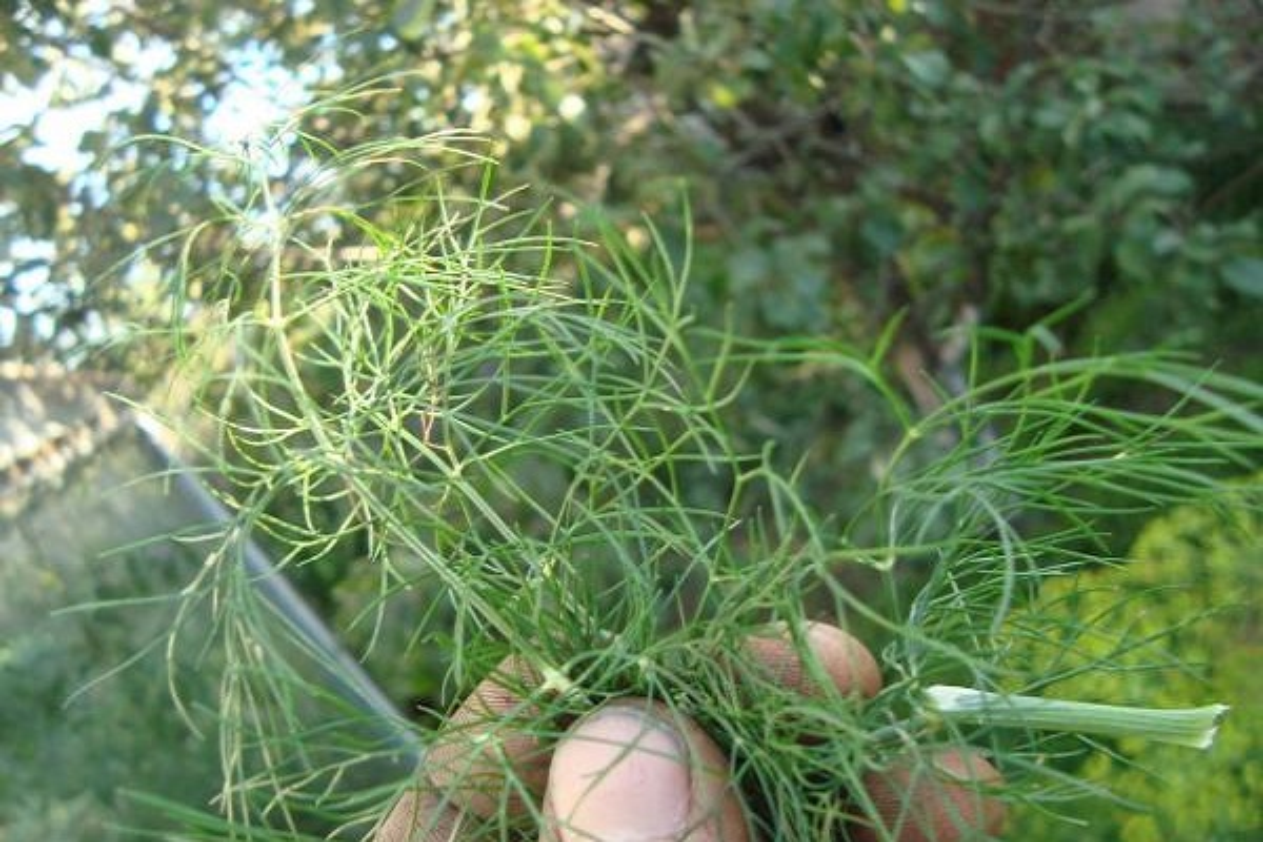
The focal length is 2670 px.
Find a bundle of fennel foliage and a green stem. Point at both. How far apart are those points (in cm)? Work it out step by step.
Bundle of fennel foliage: pixel (628, 493), depth ≈ 34.8 cm
Green stem: pixel (1076, 716), depth ≈ 32.3 cm
Difference in the image plane ≈ 6.0 cm
Depth difference = 34.8 − 32.3 = 2.5 cm
Straight-line distance = √(difference in the image plane² + depth difference²) = √(6.0² + 2.5²) = 6.5 cm
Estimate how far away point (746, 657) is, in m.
0.329
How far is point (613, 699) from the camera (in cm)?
32.9
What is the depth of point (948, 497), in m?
0.322
